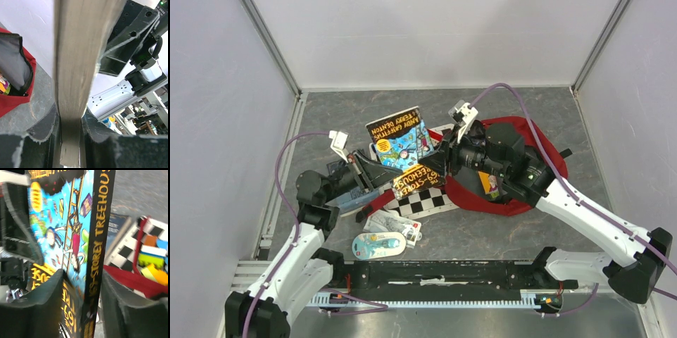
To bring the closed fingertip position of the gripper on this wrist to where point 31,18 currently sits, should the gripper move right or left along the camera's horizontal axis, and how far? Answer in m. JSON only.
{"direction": "left", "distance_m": 0.259}

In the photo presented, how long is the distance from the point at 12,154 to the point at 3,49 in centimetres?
51.7

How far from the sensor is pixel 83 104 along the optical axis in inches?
3.86

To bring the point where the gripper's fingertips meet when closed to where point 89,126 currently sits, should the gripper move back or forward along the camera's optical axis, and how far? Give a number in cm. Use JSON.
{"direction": "back", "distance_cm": 6.5}

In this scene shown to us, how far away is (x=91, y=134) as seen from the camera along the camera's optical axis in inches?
2.72

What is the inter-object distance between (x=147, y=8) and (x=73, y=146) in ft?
0.651

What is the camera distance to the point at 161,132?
11.668ft

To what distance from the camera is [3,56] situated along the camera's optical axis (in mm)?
455

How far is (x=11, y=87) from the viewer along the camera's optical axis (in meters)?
0.477

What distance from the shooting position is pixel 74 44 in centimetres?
7.3

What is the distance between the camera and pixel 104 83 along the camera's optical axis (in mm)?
896

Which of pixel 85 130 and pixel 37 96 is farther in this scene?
pixel 37 96

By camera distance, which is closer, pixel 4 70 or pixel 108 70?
pixel 108 70

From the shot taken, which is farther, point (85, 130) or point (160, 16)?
point (160, 16)

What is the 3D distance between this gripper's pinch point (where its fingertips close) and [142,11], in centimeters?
16.1

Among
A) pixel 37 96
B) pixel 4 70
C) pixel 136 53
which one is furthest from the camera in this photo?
pixel 37 96

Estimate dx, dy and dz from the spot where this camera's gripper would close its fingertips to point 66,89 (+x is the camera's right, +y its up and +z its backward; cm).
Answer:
(0.3, 1.6, 5.9)

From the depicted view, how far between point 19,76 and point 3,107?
12.7cm

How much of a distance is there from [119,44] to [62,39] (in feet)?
0.506

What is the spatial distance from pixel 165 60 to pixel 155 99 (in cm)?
29.4

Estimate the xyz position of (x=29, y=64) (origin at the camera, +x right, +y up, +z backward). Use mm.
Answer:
(-208, 75, -567)

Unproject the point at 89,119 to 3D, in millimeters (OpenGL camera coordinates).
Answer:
(3, -22, -95)

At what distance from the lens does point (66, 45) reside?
73 millimetres

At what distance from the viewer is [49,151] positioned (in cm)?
5.2

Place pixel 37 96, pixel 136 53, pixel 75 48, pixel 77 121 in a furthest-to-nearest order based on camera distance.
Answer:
pixel 37 96, pixel 136 53, pixel 77 121, pixel 75 48

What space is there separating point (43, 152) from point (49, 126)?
34 mm

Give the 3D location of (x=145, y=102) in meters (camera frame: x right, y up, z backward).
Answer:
(0.415, -0.124, -1.053)
